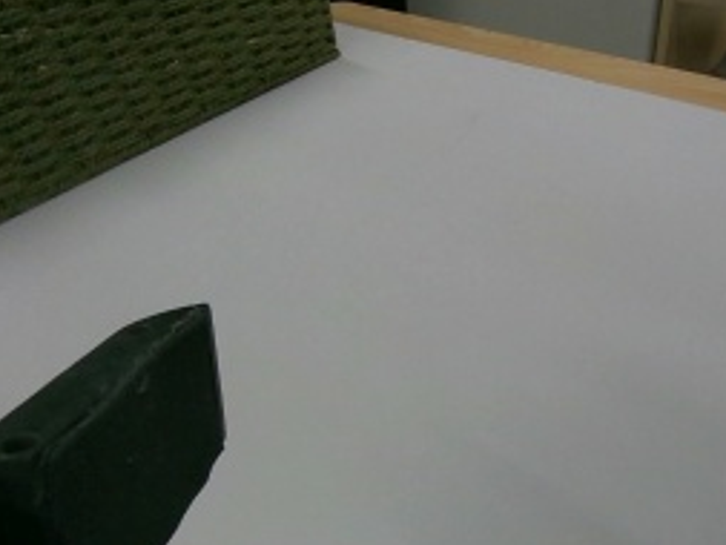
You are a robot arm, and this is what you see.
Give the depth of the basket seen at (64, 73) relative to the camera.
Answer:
approx. 0.425 meters
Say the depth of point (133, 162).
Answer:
approx. 0.474 meters
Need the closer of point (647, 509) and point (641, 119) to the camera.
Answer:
point (647, 509)
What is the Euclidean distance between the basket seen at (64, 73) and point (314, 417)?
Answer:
approx. 0.295 meters
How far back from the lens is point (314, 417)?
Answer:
approx. 0.267 meters
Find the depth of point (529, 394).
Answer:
approx. 0.255 meters
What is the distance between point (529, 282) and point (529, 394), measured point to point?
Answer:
approx. 0.071 meters
